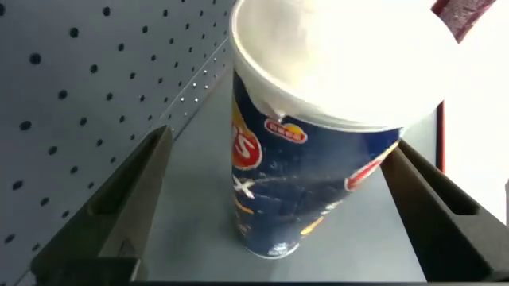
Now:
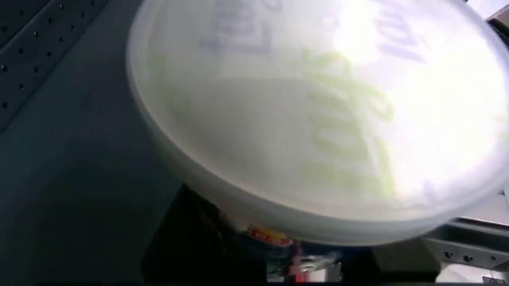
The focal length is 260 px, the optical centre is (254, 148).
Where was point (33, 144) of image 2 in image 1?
[177, 187]
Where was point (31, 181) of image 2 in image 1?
[174, 226]
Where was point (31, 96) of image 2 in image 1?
[176, 137]
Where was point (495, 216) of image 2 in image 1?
out of view
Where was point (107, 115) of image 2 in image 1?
hidden
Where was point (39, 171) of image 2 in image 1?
[181, 217]
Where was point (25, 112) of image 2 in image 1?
[171, 153]
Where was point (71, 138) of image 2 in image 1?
[210, 187]
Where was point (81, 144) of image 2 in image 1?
[218, 196]
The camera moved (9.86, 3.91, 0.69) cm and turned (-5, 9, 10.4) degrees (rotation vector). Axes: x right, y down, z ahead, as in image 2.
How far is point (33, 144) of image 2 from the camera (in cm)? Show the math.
Match in image 1: (177, 187)
Lens distortion: small
With the camera's turn undone = (177, 187) rotated by (5, -9, -10.4) degrees = (138, 183)
Shift in x = 138 − 33 = 105 px
Pixels from centre = 138 − 254 = -116 px
Depth = (focal length × move right − pixels from centre × move ahead) ÷ shift = (260 × 9.86 − (-116) × 0.69) ÷ 105 = (2563.6 − (-80.04)) ÷ 105 = 2643.64 ÷ 105 = 25.2 cm
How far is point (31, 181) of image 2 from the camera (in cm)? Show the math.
Match in image 1: (174, 226)
Lens distortion: small
With the camera's turn undone = (174, 226) rotated by (5, -9, -10.4) degrees = (144, 223)
Shift in x = 144 − 31 = 113 px
Pixels from centre = 144 − 254 = -110 px
Depth = (focal length × move right − pixels from centre × move ahead) ÷ shift = (260 × 9.86 − (-110) × 0.69) ÷ 113 = (2563.6 − (-75.9)) ÷ 113 = 2639.5 ÷ 113 = 23.4 cm
